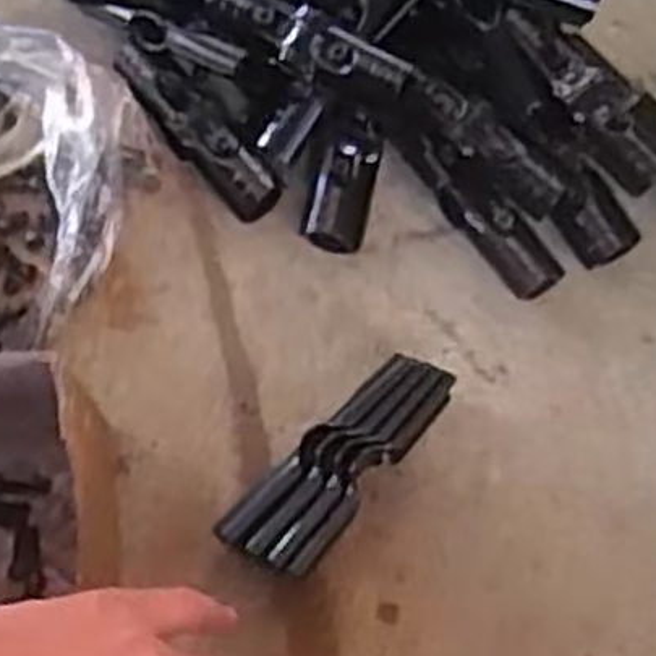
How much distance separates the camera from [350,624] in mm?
610

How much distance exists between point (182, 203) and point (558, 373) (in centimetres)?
23.2

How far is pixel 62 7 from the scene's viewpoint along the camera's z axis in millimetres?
733

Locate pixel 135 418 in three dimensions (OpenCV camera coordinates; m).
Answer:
(-0.102, 0.048, 0.645)

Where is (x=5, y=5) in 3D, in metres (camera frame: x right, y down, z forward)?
(-0.199, -0.199, 0.743)

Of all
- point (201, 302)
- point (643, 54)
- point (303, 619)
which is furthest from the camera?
point (643, 54)

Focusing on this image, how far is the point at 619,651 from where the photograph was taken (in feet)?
2.002

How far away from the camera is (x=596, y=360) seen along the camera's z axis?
0.666 meters

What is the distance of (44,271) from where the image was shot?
0.674 metres

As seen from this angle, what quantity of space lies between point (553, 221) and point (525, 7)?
13.2 centimetres

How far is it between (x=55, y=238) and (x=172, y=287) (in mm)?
72

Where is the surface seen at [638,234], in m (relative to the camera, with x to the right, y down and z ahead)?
(0.175, -0.053, 0.683)

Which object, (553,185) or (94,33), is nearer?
(553,185)

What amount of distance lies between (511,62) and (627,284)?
142mm

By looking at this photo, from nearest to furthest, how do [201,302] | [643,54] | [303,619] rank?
[303,619]
[201,302]
[643,54]

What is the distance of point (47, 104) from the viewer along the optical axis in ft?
2.199

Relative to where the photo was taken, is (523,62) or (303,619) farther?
(523,62)

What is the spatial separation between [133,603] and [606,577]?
0.267m

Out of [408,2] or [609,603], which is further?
[408,2]

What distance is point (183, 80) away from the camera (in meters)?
0.697

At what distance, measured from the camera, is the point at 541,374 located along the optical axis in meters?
0.663

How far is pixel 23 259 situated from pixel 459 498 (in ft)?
0.890

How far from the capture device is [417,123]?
67.2cm
